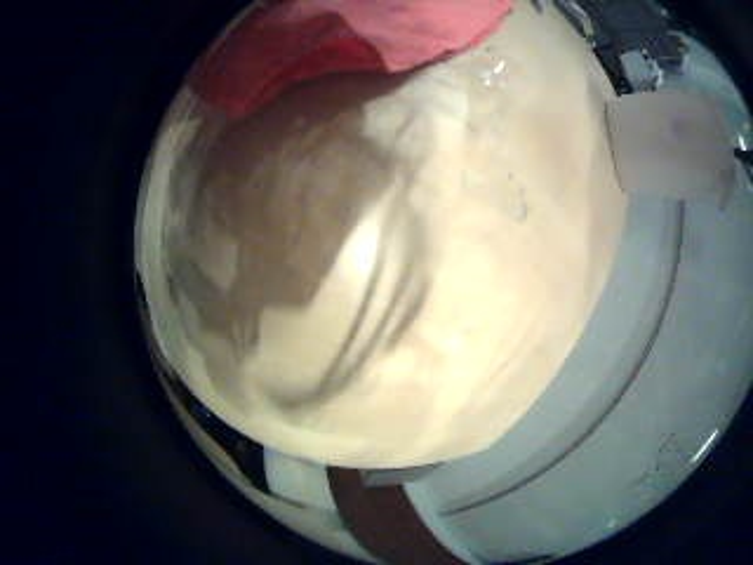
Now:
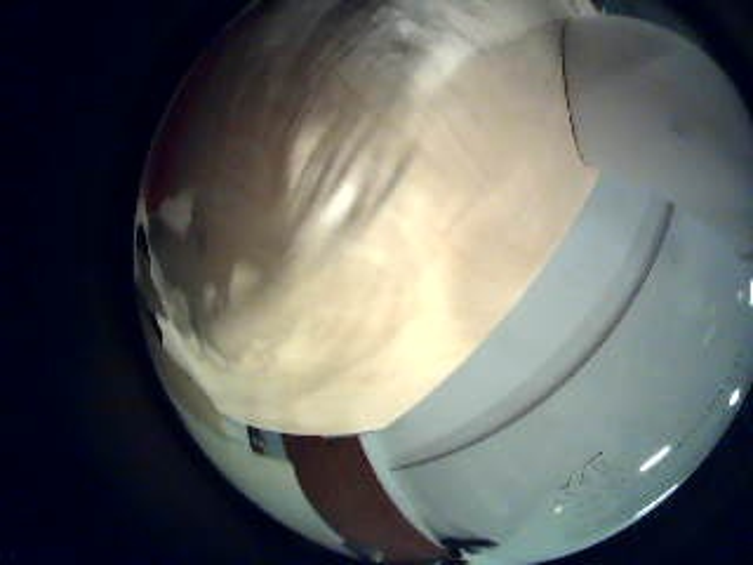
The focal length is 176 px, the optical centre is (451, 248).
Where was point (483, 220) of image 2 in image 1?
[597, 225]
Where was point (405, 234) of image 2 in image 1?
[582, 228]
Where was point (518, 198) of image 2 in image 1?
[605, 214]
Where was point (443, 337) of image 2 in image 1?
[578, 308]
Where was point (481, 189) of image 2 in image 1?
[597, 210]
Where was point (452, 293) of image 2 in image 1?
[587, 268]
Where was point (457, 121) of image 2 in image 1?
[592, 181]
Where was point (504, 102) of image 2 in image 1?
[599, 171]
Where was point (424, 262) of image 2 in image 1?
[584, 245]
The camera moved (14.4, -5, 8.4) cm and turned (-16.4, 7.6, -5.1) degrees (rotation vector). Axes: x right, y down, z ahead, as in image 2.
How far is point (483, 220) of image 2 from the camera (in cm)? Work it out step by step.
Same point in image 1: (597, 225)
Lens distortion: too large to triangulate
Depth by eye ≈ 10.7 cm
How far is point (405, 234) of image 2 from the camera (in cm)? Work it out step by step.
Same point in image 1: (582, 228)
Lens distortion: too large to triangulate
Depth by eye ≈ 8.4 cm
